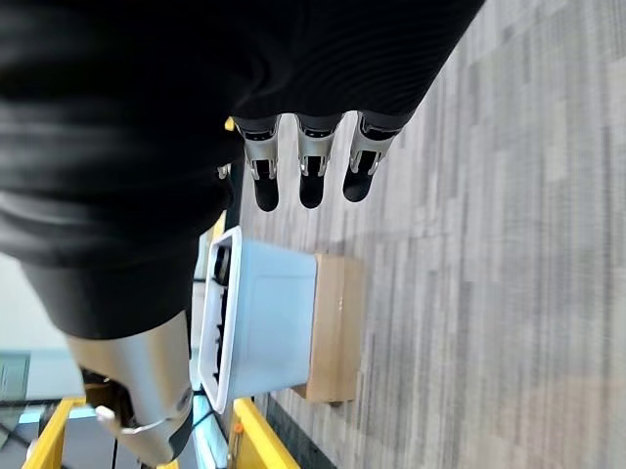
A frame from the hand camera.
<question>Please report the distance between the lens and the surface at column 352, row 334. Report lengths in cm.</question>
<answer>Somewhere near 81.2 centimetres.</answer>
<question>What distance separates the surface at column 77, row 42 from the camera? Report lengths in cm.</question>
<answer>4.2 centimetres from the camera.</answer>
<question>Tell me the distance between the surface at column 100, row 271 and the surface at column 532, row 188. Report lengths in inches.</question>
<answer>It's about 22.0 inches.</answer>
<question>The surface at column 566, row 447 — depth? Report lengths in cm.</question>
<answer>It's about 40.3 centimetres away.</answer>
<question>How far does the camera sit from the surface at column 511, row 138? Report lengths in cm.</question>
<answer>It's 48.7 centimetres away.</answer>
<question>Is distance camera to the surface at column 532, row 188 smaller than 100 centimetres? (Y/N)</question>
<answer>Y</answer>
